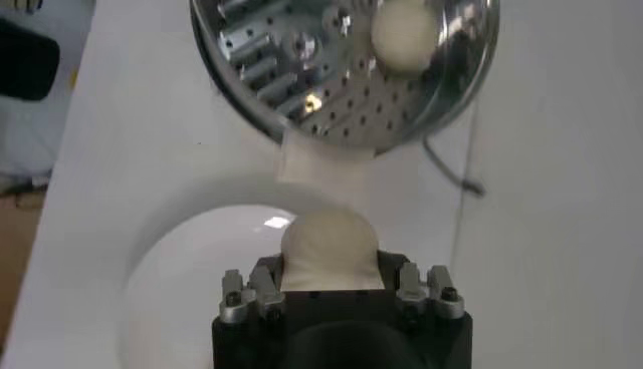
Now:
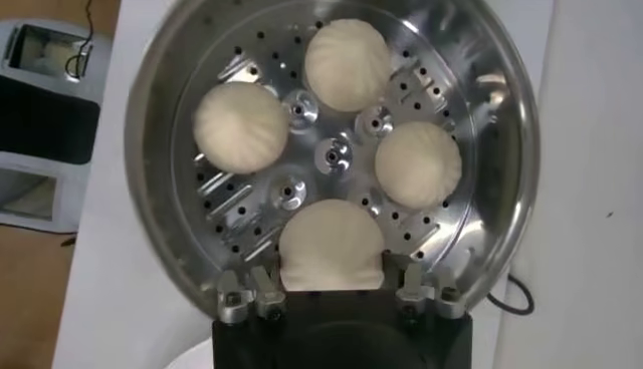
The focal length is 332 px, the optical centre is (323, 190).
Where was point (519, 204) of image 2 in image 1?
[485, 51]
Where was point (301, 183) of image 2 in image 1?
[311, 41]
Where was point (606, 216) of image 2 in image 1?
[535, 141]
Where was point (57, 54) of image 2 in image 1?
out of view
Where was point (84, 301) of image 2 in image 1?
[71, 177]
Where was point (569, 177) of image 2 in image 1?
[508, 107]
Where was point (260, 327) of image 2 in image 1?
on the gripper
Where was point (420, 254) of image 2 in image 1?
[404, 113]
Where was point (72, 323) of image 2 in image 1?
[57, 198]
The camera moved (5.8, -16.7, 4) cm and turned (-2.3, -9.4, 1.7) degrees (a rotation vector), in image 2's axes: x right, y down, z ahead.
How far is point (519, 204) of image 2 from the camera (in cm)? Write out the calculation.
Match in image 1: (485, 51)
Lens distortion: small
Without the rotation = (485, 51) rotated by (2.3, 9.4, -1.7) degrees = (558, 13)
Shift in y = 13 − 204 = -191 px
Pixels from centre = 13 − 190 = -177 px
Depth = (focal length × move down − pixels from centre × move ahead) / shift = (332 × (-16.7) − (-177) × 4) / (-191) = (-5544.4 − (-708)) / (-191) = -4836.4 / (-191) = 25.3 cm
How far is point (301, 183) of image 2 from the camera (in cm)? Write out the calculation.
Match in image 1: (311, 41)
Lens distortion: small
Without the rotation = (311, 41) rotated by (2.3, 9.4, -1.7) degrees = (361, 23)
Shift in y = 23 − 183 = -160 px
Pixels from centre = 23 − 190 = -167 px
Depth = (focal length × move down − pixels from centre × move ahead) / shift = (332 × (-16.7) − (-167) × 4) / (-160) = (-5544.4 − (-668)) / (-160) = -4876.4 / (-160) = 30.5 cm
